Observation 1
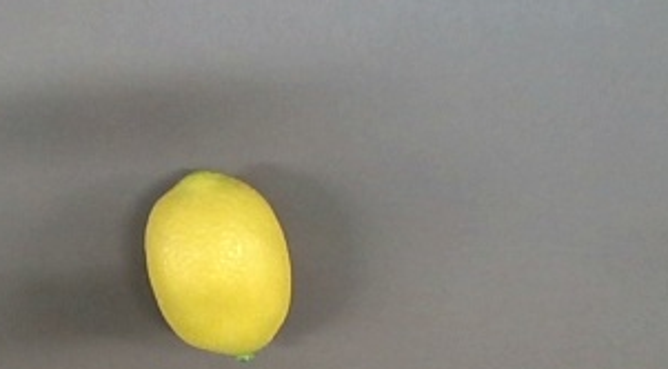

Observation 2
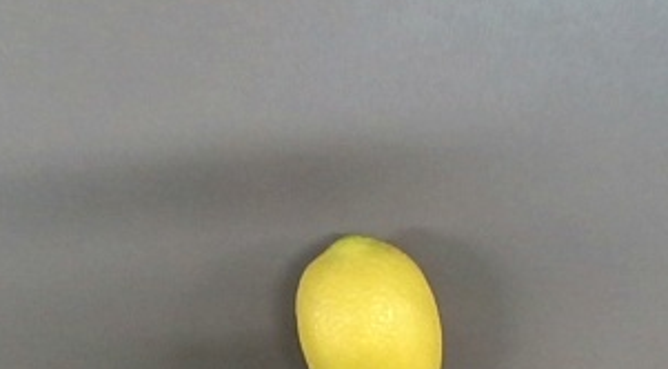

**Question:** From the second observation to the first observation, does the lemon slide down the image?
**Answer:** no

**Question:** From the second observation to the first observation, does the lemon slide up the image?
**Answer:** yes

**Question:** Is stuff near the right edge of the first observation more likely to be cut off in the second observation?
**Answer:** yes

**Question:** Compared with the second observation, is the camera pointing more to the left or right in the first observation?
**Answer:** right

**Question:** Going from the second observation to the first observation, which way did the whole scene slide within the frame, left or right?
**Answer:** left

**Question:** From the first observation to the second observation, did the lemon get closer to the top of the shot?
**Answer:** no

